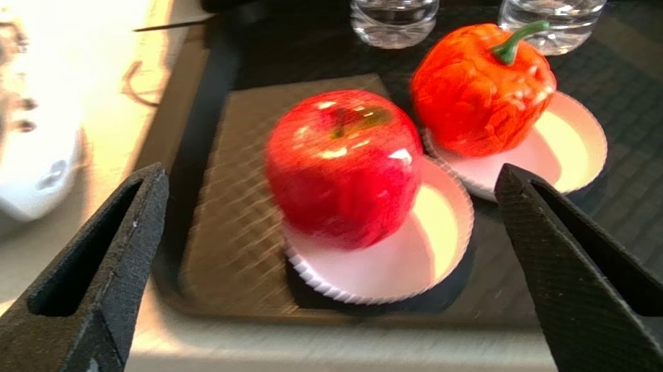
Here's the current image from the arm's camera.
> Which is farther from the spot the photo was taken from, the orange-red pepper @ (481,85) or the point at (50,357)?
orange-red pepper @ (481,85)
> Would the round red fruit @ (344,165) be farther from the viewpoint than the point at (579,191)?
nope
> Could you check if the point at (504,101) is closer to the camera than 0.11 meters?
nope
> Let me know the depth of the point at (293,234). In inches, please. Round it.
10
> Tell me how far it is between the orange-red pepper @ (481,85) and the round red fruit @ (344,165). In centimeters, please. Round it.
10
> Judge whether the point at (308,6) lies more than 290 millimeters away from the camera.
yep
